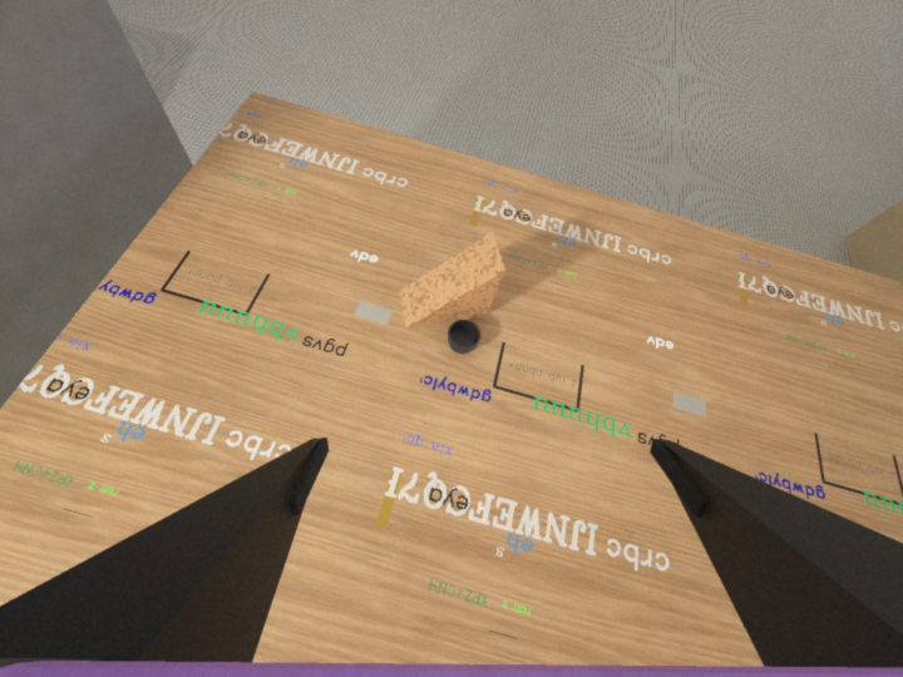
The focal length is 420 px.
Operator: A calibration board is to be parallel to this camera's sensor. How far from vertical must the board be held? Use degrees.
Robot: Approximately 63°.
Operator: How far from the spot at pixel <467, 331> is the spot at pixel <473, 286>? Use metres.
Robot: Approximately 0.058 m.
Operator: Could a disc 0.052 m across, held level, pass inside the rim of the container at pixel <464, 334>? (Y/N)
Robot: N.
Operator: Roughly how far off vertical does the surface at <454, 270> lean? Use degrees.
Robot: Approximately 46°.
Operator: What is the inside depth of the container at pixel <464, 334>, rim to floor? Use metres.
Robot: Approximately 0.012 m.
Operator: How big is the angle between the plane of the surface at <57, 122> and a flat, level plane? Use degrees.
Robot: Approximately 90°.
